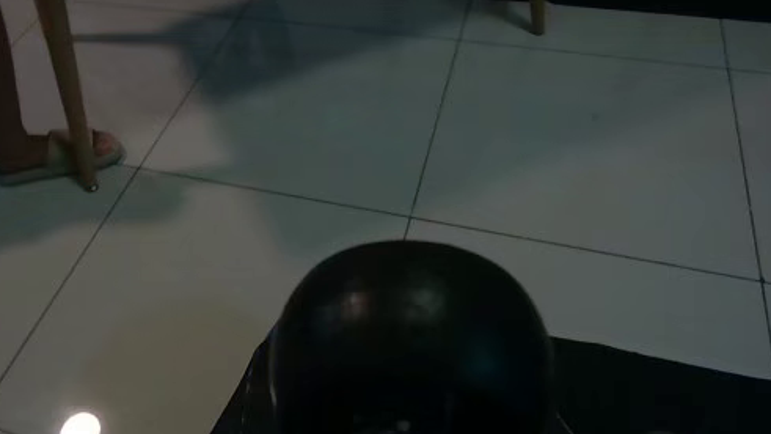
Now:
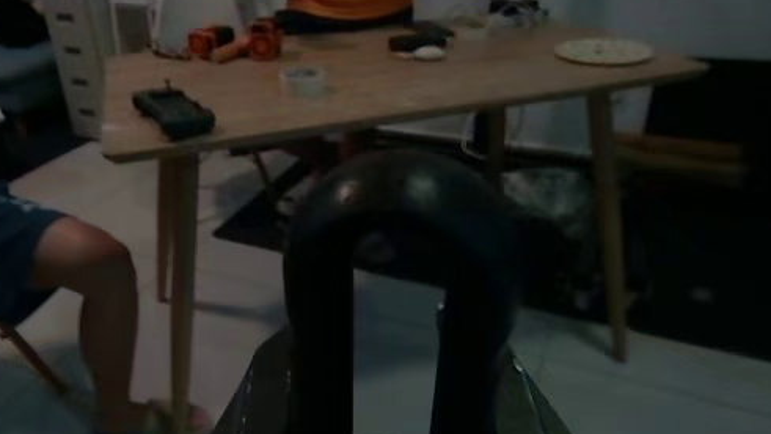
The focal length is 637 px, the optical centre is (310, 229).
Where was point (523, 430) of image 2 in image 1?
on the gripper
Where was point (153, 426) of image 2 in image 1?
[57, 157]
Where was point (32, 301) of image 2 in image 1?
out of view
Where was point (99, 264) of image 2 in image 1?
out of view
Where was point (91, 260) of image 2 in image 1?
out of view
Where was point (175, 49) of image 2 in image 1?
out of view
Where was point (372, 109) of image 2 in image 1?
out of view
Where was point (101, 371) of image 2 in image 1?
out of view
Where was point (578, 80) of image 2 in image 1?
out of view
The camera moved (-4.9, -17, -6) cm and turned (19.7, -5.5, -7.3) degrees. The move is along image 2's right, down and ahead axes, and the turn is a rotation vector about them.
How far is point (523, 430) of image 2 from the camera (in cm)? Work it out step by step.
Same point in image 1: it moves with the camera, so can't triangulate
Depth by eye ≈ 7.8 cm
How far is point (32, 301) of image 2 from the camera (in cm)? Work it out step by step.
Same point in image 1: out of view, so can't triangulate
Depth by eye ≈ 116.4 cm
